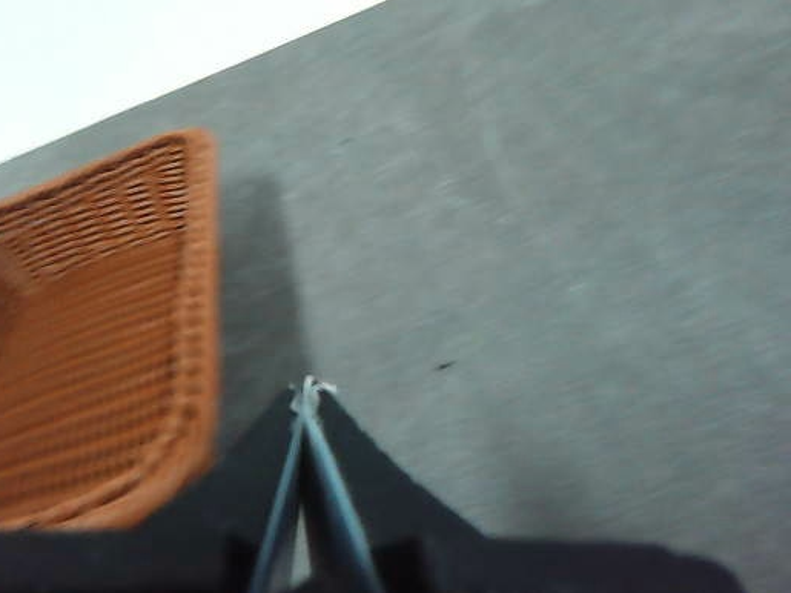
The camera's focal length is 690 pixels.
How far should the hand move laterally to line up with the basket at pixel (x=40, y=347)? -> Left by 15.0 cm.
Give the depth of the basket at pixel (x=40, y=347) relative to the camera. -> Approximately 38.5 cm.
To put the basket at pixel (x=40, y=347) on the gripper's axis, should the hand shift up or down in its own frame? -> Down.
